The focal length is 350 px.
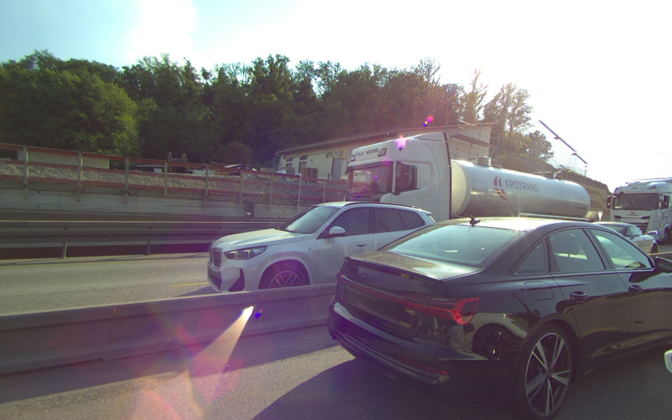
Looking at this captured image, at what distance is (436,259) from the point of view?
250cm

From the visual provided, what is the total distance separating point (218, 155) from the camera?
70199 mm

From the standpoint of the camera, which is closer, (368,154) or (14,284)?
(14,284)

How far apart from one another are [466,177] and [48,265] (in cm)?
1197

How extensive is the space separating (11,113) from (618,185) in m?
70.7

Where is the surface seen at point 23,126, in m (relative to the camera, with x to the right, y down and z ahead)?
(-42.86, -10.97, 48.95)

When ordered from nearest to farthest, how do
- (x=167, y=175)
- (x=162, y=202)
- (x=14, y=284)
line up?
(x=14, y=284), (x=162, y=202), (x=167, y=175)

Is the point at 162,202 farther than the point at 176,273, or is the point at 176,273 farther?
the point at 162,202

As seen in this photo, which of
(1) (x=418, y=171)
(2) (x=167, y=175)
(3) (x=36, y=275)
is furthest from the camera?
(2) (x=167, y=175)

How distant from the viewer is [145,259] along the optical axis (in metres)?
9.13

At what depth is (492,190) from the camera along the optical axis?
12.7 metres

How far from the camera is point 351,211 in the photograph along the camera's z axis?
5961 millimetres

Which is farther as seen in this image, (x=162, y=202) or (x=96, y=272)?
(x=162, y=202)

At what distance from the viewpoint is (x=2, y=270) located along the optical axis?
7.32 m

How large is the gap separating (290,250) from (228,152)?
214 feet

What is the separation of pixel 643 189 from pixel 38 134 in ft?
217

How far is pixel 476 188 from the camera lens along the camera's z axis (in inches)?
484

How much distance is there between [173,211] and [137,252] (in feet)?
20.3

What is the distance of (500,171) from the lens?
13.3m

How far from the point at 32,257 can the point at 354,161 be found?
29.7 ft

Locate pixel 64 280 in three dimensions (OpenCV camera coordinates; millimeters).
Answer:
(-5088, 1270, 6667)

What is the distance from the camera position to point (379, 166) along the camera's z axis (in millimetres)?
12639

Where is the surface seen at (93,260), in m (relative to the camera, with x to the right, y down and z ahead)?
(-6.01, 1.21, 8.82)
